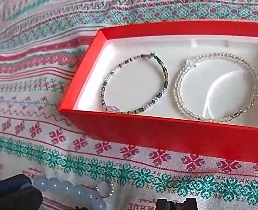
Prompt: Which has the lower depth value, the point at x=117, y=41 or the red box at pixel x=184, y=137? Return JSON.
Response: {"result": "red box at pixel x=184, y=137"}

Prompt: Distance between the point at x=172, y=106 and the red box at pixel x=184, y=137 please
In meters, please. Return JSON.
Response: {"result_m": 0.027}

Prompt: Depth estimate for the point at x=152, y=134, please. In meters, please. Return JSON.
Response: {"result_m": 0.179}

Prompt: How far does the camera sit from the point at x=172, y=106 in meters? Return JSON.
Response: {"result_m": 0.180}

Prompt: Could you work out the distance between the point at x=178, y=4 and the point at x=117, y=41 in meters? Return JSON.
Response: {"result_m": 0.091}

